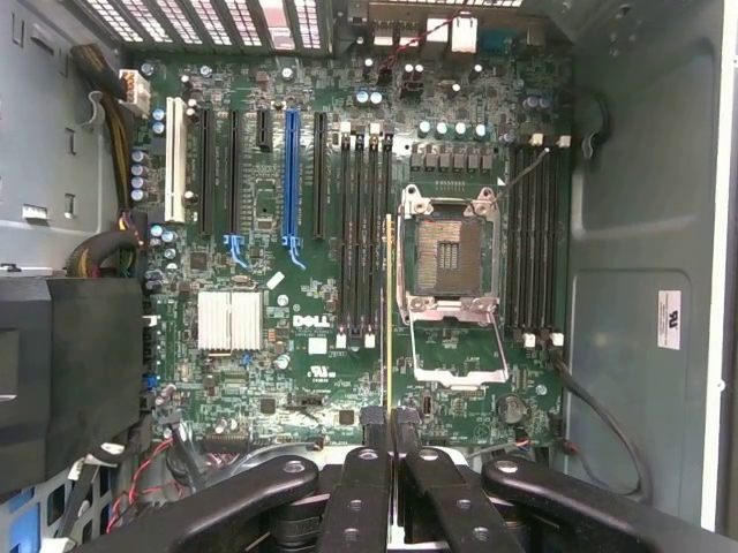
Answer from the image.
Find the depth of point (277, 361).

Point (277, 361) sits about 0.337 meters away.

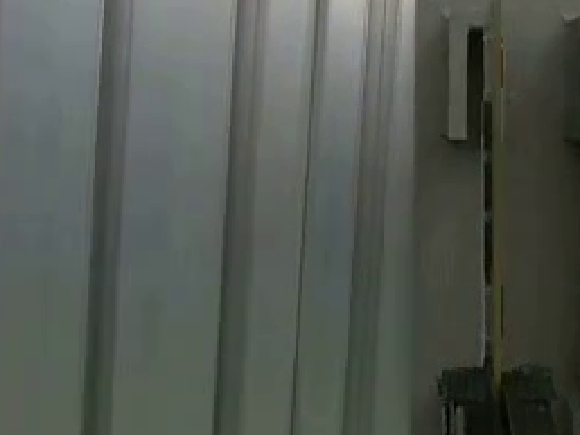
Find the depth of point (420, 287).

Point (420, 287) sits about 0.261 meters away.

